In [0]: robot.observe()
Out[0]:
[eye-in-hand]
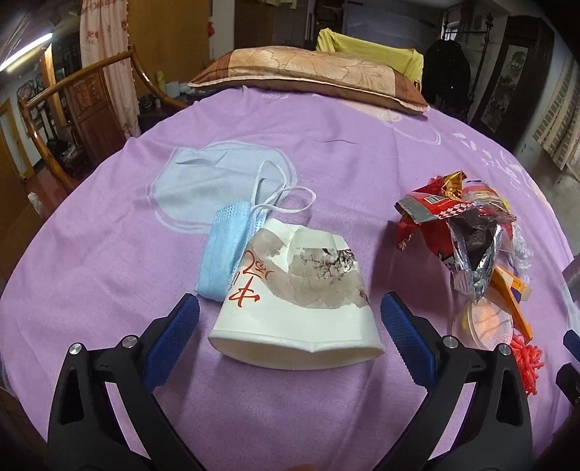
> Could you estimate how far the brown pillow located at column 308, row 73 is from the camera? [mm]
Roughly 411 mm from the viewpoint.
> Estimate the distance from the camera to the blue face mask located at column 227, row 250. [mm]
I'd say 131 mm.
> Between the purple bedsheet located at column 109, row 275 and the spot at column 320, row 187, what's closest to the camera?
Pretty sure it's the purple bedsheet located at column 109, row 275.
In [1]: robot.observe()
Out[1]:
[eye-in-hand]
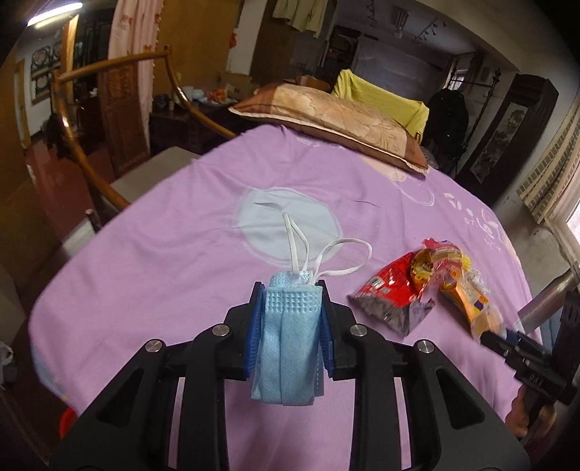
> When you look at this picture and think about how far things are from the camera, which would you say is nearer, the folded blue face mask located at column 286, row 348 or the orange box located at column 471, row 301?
the folded blue face mask
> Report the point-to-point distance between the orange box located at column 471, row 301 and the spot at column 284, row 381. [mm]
approx 357 mm
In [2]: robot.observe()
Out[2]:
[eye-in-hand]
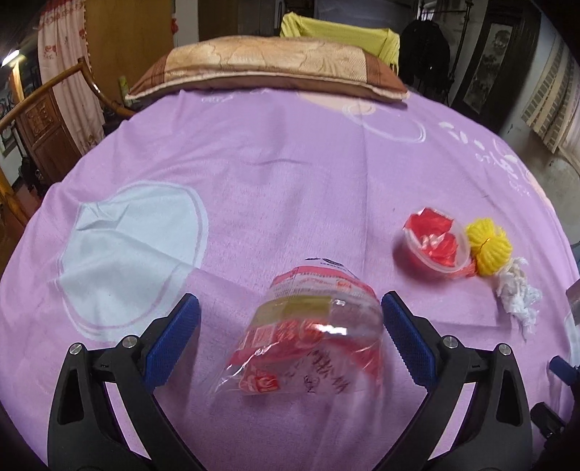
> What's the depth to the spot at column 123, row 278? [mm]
The camera is 122 mm from the spot at column 123, row 278.
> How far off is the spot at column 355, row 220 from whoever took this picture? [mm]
Around 170 mm.
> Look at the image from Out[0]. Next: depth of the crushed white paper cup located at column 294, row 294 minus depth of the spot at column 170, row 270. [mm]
Close to -43 mm.
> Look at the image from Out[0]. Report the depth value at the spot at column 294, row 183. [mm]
About 216 mm.
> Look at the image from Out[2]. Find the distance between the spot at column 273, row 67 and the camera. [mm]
The depth is 328 mm.
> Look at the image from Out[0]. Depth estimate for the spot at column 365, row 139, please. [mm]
Looks like 298 mm.
